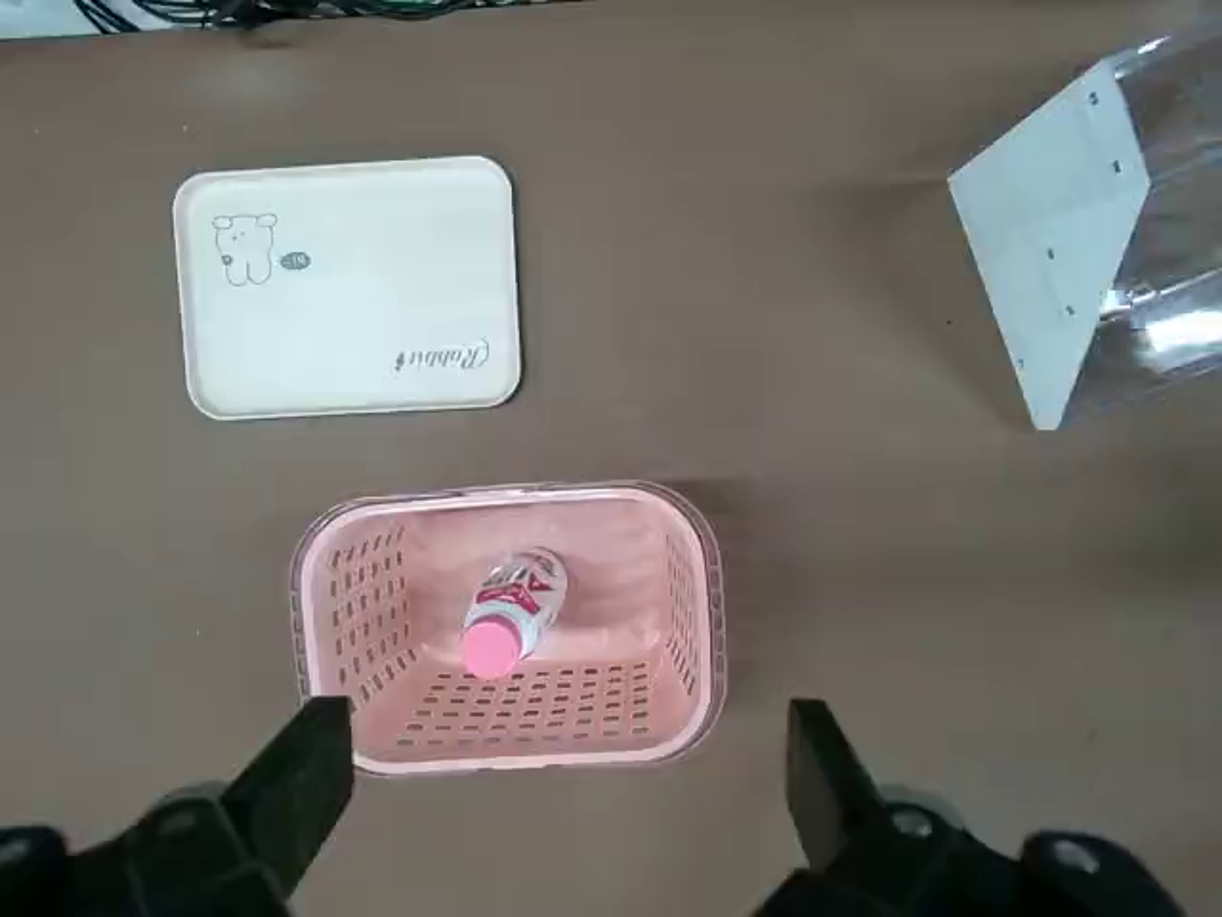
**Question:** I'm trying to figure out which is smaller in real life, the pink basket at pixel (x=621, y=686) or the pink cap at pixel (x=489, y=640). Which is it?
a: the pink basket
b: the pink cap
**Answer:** b: the pink cap

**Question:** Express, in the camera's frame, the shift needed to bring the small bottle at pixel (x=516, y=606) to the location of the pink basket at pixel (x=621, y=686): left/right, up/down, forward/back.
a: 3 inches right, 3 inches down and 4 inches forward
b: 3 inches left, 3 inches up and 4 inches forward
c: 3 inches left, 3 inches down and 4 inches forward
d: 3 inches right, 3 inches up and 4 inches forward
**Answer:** a: 3 inches right, 3 inches down and 4 inches forward

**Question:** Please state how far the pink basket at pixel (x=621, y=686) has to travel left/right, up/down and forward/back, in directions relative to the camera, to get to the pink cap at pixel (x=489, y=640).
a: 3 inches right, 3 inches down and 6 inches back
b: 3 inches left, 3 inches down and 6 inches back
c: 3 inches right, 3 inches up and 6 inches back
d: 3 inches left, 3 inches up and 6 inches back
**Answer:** d: 3 inches left, 3 inches up and 6 inches back

